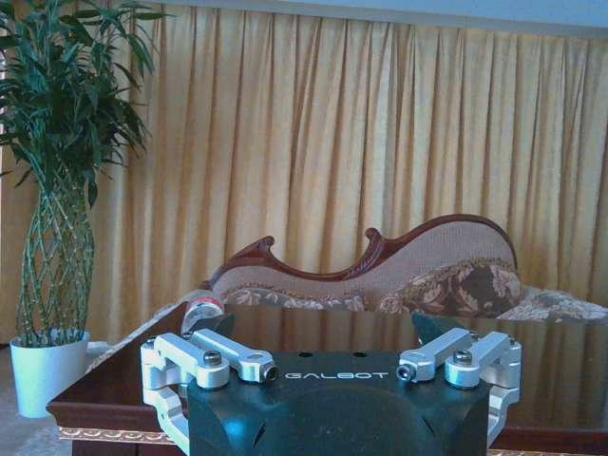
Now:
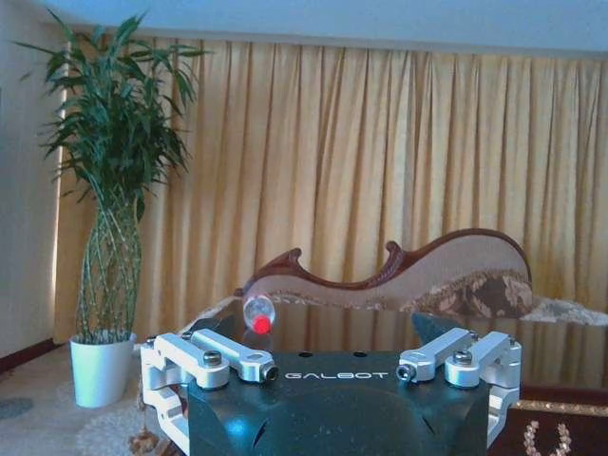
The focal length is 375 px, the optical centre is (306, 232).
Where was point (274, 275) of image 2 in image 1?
[244, 267]
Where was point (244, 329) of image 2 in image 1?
hidden
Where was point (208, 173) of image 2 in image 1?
[172, 154]
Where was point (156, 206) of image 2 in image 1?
[113, 190]
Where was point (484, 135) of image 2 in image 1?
[468, 116]
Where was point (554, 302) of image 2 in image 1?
[542, 292]
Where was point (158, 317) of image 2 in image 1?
[118, 313]
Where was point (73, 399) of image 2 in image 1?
[16, 409]
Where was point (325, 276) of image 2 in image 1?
[300, 267]
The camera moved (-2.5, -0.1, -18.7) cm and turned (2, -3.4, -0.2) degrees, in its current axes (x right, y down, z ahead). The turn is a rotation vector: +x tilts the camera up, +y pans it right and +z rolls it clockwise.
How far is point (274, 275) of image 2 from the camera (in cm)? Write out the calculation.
Same point in image 1: (244, 267)
Lens distortion: small
Without the rotation = (244, 267) rotated by (-2, 3.4, 0.2) degrees = (266, 280)
Shift in x = 266 - 274 = -8 px, too small to triangulate
Depth ≈ 214.9 cm
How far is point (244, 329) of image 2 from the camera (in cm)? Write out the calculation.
Same point in image 1: hidden, so can't triangulate
Depth ≈ 72.5 cm
